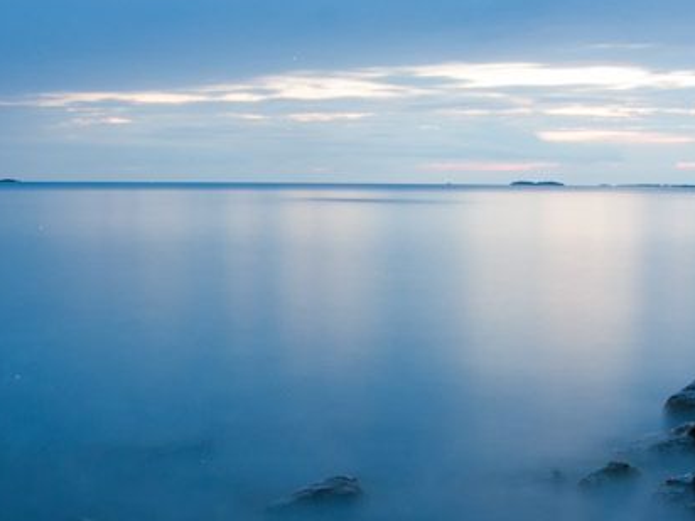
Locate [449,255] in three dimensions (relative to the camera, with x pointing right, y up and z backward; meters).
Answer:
(4.15, 0.15, -43.43)

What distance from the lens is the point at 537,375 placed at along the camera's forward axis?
17.0m

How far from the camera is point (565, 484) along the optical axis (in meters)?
10.7

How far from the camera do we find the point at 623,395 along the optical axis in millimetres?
15404

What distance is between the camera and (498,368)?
1749 centimetres

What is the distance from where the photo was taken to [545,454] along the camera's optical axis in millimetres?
12012

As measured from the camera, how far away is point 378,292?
2855 centimetres

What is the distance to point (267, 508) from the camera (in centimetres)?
993

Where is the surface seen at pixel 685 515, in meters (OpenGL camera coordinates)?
(3.03, -2.28, -9.36)

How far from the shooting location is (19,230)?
6468 centimetres

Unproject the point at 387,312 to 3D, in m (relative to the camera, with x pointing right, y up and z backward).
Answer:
(0.92, -1.22, -24.40)

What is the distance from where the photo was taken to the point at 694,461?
11.4 metres
